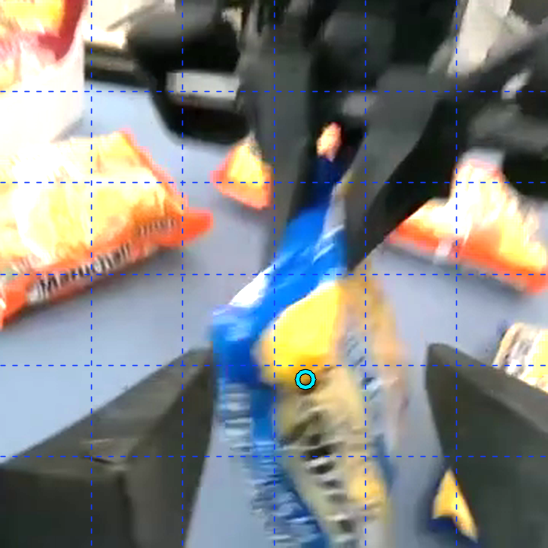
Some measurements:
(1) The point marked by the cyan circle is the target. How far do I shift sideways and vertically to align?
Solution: left 0.4 cm / down 0.3 cm
